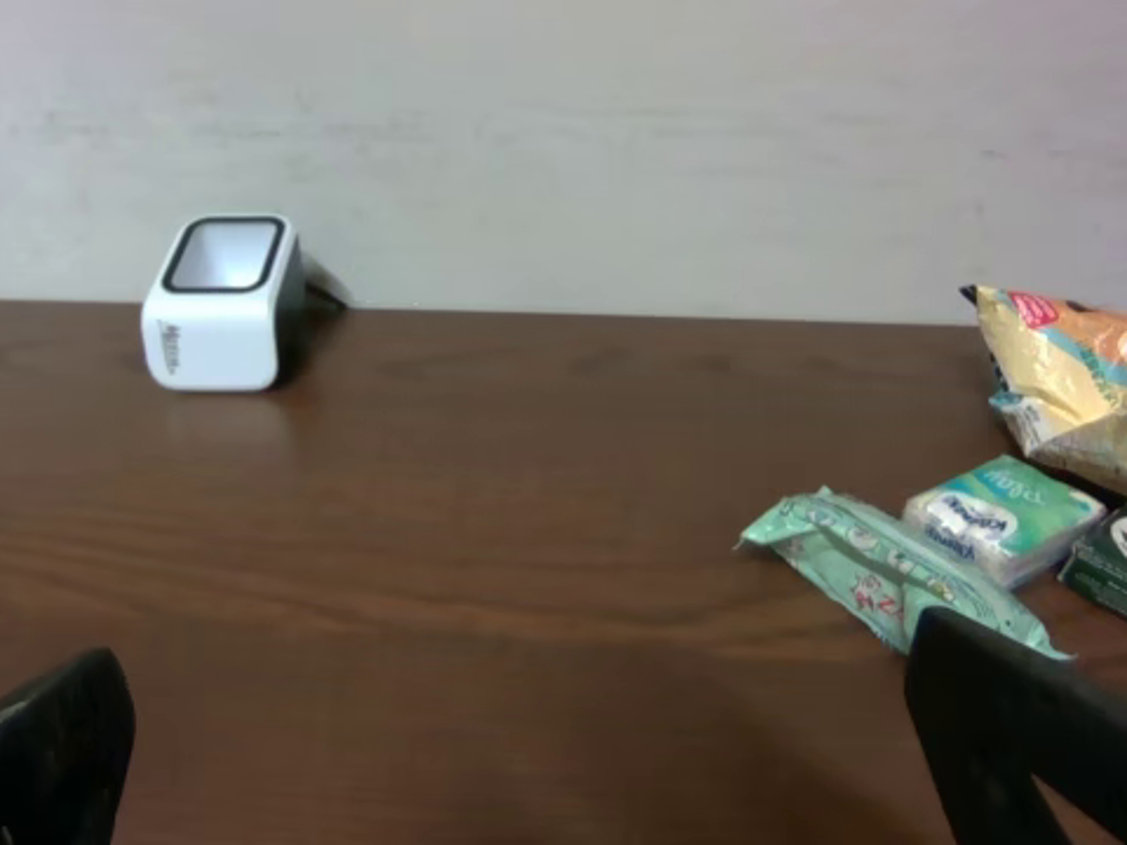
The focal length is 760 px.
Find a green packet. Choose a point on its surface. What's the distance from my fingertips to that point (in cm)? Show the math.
Where the fingertips would meet: at (496, 699), depth ≈ 9.5 cm
Green packet: at (888, 573), depth ≈ 29.7 cm
Forward = object depth − fingertip depth = 29.7 − 9.5 = 20.2 cm
Right of the fingertips ≈ 15.3 cm
Down from the fingertips ≈ 2.6 cm
Distance = √(forward² + right² + down²) = √(20.2² + 15.3² + 2.6²) = 25.5 cm
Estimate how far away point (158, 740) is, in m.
0.280
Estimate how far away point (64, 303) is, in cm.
64.3
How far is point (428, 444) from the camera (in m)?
0.447
